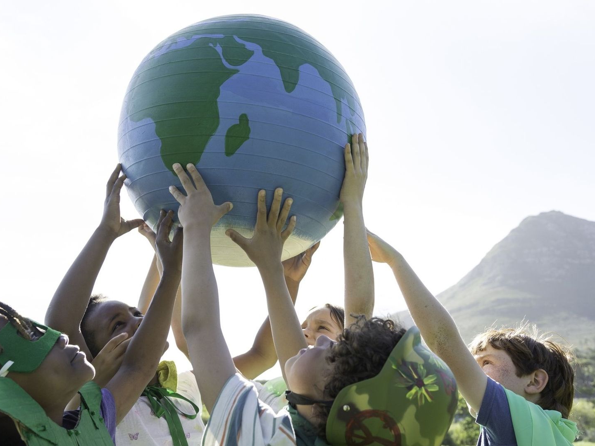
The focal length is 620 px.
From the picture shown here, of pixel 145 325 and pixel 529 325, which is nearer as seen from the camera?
pixel 145 325

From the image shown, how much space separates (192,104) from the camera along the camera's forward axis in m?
2.85

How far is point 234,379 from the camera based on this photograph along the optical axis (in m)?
2.06

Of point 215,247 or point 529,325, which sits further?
point 529,325

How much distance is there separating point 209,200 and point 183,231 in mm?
190

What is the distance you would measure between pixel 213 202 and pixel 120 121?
830mm

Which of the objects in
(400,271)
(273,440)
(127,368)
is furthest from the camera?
(400,271)

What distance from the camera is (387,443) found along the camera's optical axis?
1880 millimetres

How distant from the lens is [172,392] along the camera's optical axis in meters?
3.37

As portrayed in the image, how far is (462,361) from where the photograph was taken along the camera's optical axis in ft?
9.30

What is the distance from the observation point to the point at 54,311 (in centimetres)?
277

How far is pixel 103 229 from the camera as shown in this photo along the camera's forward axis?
10.5 ft

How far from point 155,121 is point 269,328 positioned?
162cm

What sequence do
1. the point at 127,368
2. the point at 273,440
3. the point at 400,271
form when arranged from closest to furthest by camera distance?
1. the point at 273,440
2. the point at 127,368
3. the point at 400,271

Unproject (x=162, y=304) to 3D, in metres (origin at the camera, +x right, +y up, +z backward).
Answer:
(-0.64, -0.39, -2.91)

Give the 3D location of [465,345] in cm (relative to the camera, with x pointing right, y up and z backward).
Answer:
(81, -59, -299)

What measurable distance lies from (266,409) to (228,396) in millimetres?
132

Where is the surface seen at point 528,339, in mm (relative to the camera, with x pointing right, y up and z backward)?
(1177, -593, -3183)

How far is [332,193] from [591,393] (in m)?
34.9

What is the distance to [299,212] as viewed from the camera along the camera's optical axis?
3017 millimetres

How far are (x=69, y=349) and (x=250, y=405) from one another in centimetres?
74

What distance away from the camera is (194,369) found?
216 centimetres
